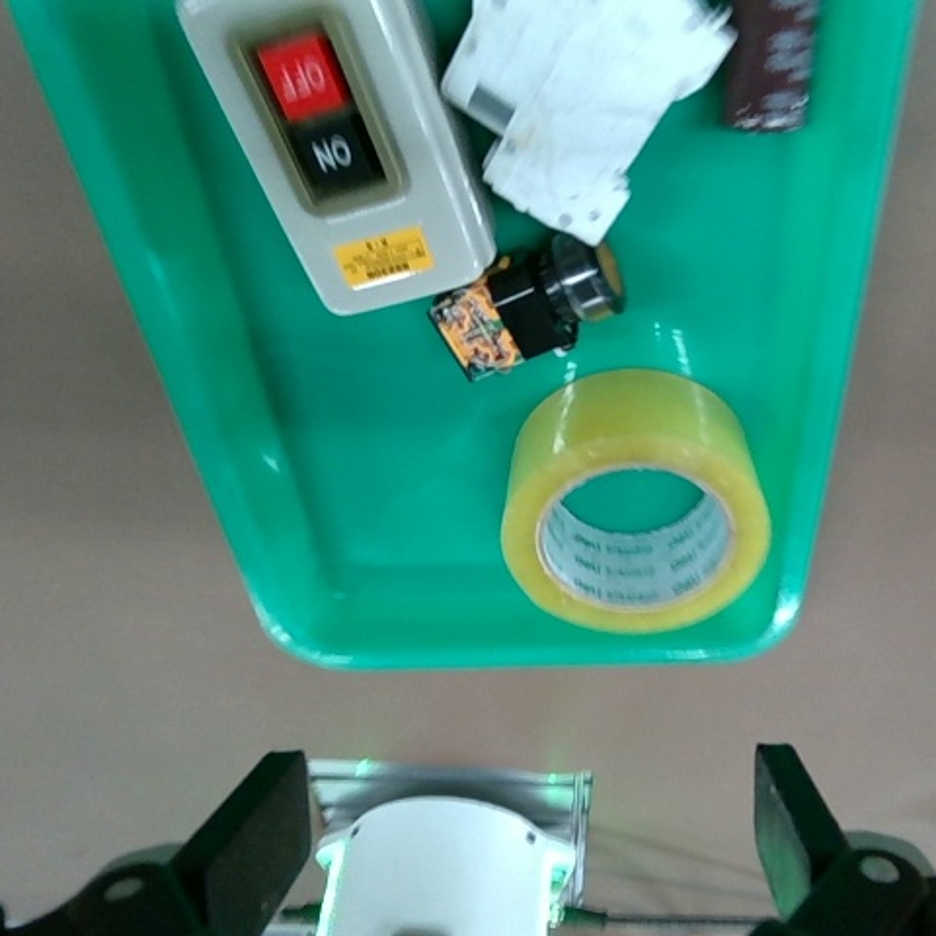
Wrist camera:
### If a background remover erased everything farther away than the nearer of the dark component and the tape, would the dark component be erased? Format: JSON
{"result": "no"}

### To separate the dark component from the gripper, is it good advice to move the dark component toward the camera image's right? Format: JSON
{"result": "yes"}

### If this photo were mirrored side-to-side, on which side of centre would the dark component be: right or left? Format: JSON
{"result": "left"}

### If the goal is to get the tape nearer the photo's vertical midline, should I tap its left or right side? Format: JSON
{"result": "right"}

